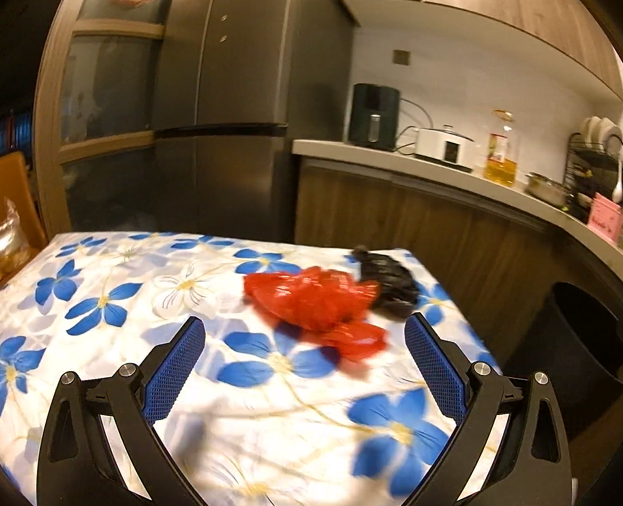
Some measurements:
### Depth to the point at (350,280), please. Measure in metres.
~0.214 metres

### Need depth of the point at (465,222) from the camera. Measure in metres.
~0.668 metres

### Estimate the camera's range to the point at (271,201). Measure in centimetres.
~78.1 centimetres

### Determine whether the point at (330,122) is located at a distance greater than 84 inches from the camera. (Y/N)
N

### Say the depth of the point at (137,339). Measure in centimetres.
~17.8 centimetres

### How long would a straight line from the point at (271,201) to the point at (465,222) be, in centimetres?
~62.9 centimetres

